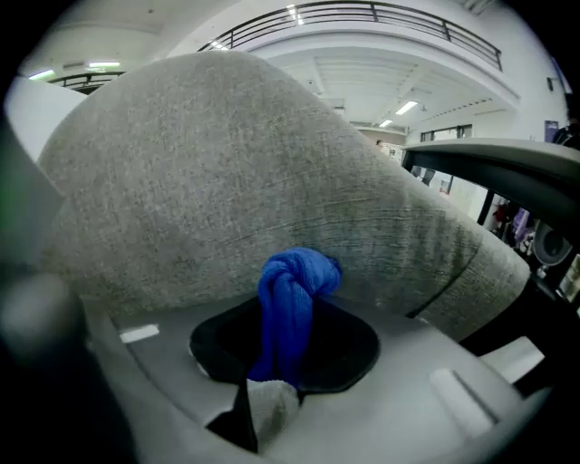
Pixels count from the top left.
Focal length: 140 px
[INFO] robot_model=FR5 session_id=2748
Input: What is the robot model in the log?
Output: The robot model is FR5.
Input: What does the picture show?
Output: It shows a blue cloth in front of a large grey fabric-covered object inside a bright, white-walled building.
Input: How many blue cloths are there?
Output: Just one.
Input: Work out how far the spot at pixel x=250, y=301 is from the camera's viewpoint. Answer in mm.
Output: It's roughly 78 mm from the lens.
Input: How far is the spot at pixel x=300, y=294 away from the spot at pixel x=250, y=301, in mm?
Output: Looks like 32 mm.
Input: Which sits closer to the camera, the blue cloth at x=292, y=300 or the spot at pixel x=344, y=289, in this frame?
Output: That's the blue cloth at x=292, y=300.
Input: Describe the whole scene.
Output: A wide-angle view shows a bunched blue cloth hanging over a dark opening in a grey surface, with a large grey fabric-covered object behind it. Beyond that is a bright indoor space with white walls, ceiling lights and an upper level with a dark railing. A table edge and some clutter are visible on the right.
